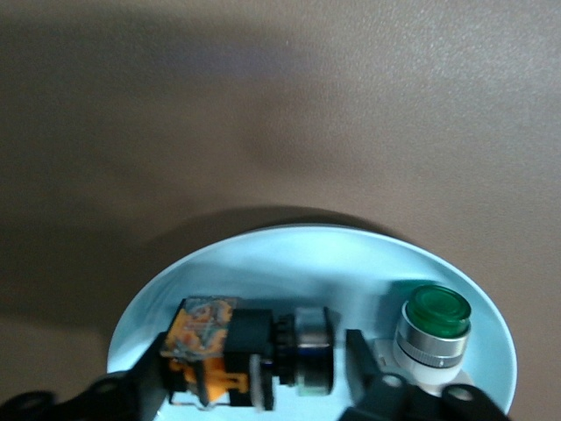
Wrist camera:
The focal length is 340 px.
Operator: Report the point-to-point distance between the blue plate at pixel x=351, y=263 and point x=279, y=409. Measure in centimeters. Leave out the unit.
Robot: 10.1
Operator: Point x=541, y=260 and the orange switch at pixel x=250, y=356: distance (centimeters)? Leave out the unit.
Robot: 13.0
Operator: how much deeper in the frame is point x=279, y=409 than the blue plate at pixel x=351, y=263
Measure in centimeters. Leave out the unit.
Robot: 4.1
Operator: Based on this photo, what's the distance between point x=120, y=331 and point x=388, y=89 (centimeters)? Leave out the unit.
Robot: 14.9
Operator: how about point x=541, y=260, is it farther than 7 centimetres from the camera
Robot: yes
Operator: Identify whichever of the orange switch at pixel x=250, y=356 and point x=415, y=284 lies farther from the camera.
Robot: point x=415, y=284
